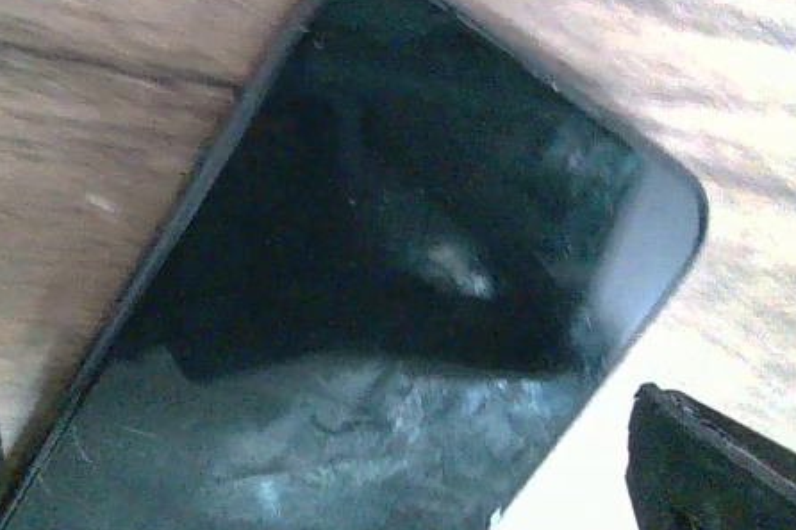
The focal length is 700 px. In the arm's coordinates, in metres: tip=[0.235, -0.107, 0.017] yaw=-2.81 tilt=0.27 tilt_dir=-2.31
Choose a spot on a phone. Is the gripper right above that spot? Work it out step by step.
Phone: at (404, 265)
Spot straight below the gripper: (304, 419)
Error right in the image ~ 0.014 m
Error up in the image ~ 0.023 m
Image right, in the arm's axes = (cos(yaw), sin(yaw)) = (cos(-2.81), sin(-2.81)) = (-0.946, -0.326)
Image up, in the arm's axes = (-sin(yaw), cos(yaw)) = (0.326, -0.946)
Move = error right * image right + error up * image up = 0.014 * (-0.946, -0.326) + 0.023 * (0.326, -0.946) = (-0.006, -0.026) m
Goal = tip + move = (0.235, -0.107) + (-0.006, -0.026) = (0.229, -0.133) m
Distance to move = sqrt((-0.006)**2 + (-0.026)**2) = 0.027 m
Lined up (within 0.02 m)? 0.027 >= 0.02, so no
